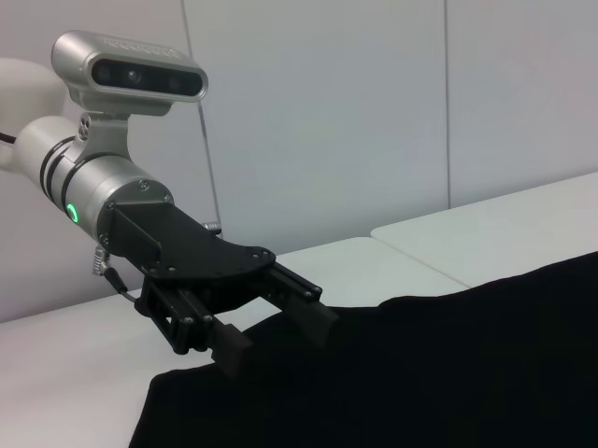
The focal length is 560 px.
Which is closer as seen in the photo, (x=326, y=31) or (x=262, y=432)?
(x=262, y=432)

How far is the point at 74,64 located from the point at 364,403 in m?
0.33

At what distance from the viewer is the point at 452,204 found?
3.274 feet

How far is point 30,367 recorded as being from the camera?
1.995 feet

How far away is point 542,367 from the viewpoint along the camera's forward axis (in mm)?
490

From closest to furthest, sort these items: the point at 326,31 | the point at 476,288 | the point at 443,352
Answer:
the point at 443,352 → the point at 476,288 → the point at 326,31

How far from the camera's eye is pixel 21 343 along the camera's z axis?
66.3 centimetres

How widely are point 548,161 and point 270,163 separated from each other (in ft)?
1.71

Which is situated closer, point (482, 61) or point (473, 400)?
point (473, 400)

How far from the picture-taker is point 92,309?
0.74 metres

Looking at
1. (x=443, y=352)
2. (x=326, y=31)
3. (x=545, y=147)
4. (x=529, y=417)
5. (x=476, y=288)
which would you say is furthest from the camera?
(x=545, y=147)

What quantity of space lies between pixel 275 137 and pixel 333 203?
0.15m

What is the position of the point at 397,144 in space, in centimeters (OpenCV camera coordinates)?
(15.1, -13.2, 92.1)

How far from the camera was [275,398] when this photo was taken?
49.4cm

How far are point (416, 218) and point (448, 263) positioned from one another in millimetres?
201

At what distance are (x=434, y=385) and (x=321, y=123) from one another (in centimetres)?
49.0

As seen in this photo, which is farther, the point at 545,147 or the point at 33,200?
the point at 545,147

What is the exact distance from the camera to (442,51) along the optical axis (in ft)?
2.93

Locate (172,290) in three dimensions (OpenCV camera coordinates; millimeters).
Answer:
(-78, 39, 333)

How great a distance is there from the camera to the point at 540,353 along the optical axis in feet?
1.68

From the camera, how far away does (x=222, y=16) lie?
0.77 meters

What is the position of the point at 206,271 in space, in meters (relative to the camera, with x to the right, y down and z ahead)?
(-0.060, 0.028, 0.345)

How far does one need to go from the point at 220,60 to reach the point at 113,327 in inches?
15.12
